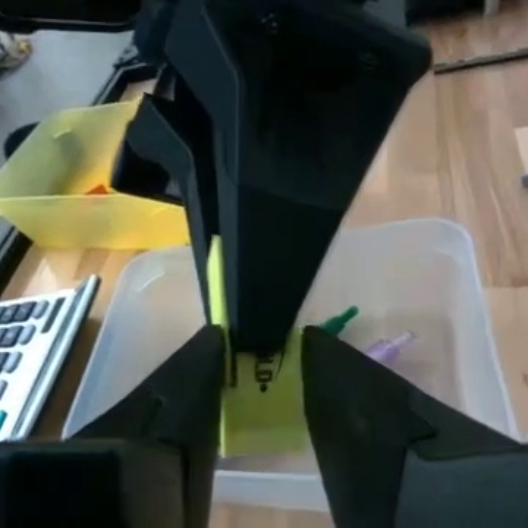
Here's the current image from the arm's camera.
(1) If a cursor moved straight across the picture from right to left, would it pass the green pen at [342, 319] before the eraser at [261, 430]?
Solution: Yes
(2) Would the lens need a shorter focus distance for the green pen at [342, 319] than for the eraser at [261, 430]?
Solution: No
(3) Is the claim 'the green pen at [342, 319] is nearer the camera than the eraser at [261, 430]' false?
Solution: Yes
(4) Spin the picture a full turn in its own plane. Which side of the green pen at [342, 319] is the eraser at [261, 430] on then, right or left?
Solution: Left
